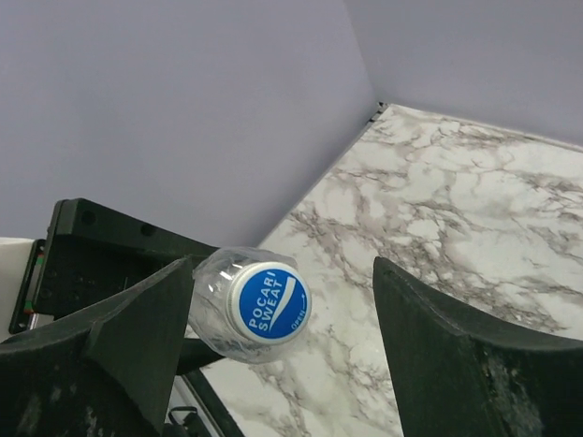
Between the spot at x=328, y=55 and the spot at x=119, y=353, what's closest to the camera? spot at x=119, y=353
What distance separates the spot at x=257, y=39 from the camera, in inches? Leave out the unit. 25.3
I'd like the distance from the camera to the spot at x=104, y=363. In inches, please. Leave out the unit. 3.3
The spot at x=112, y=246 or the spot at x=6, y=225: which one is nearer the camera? spot at x=112, y=246
